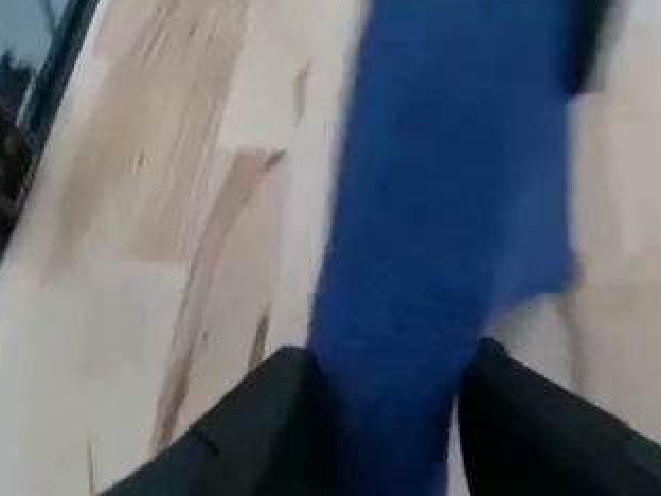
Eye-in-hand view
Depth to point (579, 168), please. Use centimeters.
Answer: 36.5 centimeters
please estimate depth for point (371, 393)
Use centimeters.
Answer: 9.1 centimeters
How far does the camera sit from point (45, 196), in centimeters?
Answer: 36.4 centimeters
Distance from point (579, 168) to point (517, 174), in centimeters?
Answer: 30.0 centimeters
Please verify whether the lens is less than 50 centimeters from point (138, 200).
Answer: Yes
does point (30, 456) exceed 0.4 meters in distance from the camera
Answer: No
